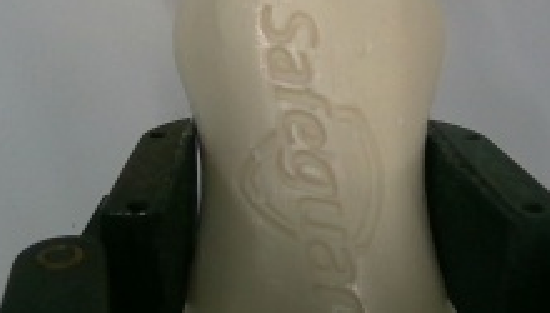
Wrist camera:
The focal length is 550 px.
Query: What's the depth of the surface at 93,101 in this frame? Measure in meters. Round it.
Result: Approximately 0.16 meters.
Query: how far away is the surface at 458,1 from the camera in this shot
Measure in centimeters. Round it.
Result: Approximately 17 centimeters.
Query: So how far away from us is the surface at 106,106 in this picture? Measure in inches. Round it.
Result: Approximately 6 inches.
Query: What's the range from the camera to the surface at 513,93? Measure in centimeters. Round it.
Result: Approximately 17 centimeters.
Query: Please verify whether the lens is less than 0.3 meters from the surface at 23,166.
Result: Yes.
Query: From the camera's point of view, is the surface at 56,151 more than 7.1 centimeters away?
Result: Yes.
